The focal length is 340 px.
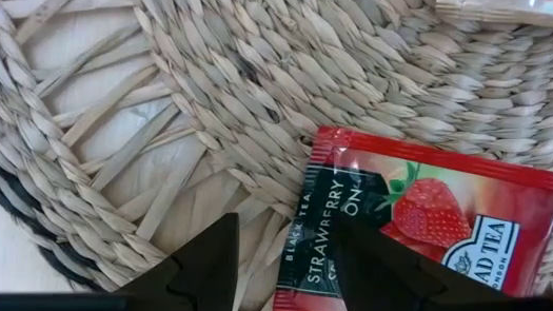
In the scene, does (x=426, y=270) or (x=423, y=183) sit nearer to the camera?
(x=426, y=270)

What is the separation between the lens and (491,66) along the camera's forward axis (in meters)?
0.107

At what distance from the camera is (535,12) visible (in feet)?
0.322

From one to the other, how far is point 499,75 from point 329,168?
2.31 inches

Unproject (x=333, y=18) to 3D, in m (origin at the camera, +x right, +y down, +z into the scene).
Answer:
(0.016, -0.040, 0.102)

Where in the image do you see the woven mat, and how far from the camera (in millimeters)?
(233, 93), 103 millimeters

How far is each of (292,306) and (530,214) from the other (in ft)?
0.252

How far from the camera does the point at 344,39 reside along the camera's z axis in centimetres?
10.3

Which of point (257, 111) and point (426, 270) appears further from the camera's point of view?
point (257, 111)

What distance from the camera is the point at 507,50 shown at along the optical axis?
107 mm

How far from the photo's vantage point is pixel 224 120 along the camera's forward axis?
103 millimetres

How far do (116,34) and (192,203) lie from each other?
2.16 inches

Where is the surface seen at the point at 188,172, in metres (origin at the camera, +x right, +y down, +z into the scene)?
(-0.027, 0.005, 0.104)

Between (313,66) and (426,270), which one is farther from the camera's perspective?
(313,66)

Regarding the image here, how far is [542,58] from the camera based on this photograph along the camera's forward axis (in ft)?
0.355

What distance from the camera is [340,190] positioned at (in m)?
0.103

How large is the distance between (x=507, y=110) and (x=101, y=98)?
0.405 feet

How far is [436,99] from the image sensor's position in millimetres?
107
